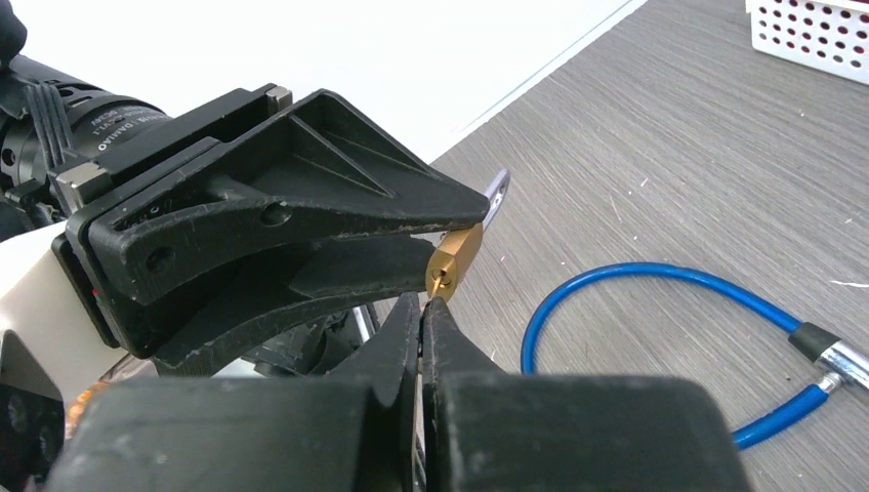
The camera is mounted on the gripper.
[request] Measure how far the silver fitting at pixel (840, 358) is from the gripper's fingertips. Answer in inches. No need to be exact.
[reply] approx 12 inches
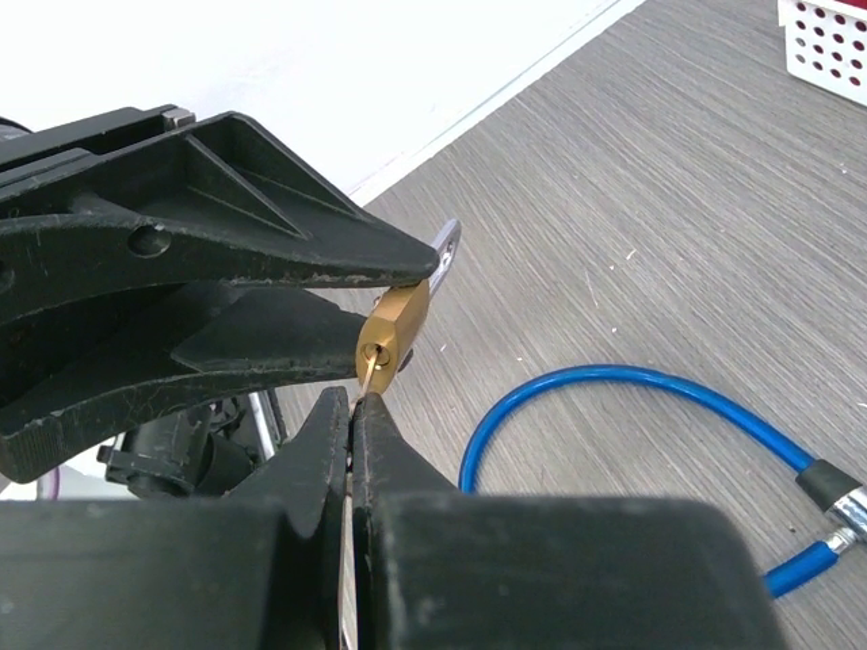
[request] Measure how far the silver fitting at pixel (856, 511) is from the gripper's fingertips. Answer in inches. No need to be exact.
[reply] approx 12 inches
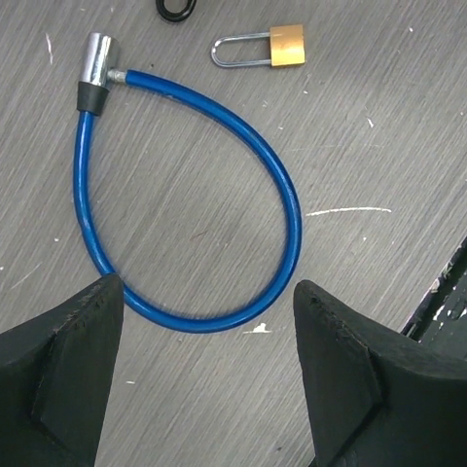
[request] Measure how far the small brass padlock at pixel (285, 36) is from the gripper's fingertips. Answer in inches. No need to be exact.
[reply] approx 10 inches
